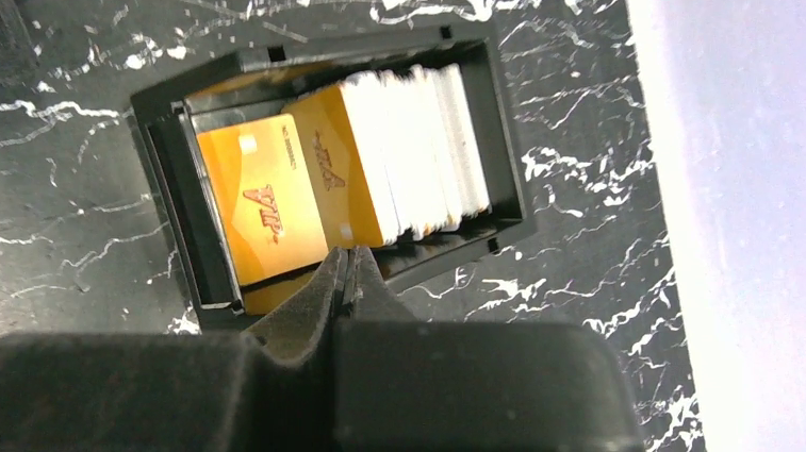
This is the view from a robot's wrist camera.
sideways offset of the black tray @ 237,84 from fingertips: left by 4.9 cm
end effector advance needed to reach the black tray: 8.5 cm
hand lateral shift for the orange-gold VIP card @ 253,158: left by 5.6 cm
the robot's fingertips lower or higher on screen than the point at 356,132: lower
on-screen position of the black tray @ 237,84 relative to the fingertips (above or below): above
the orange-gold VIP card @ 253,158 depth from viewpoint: 25.2 cm
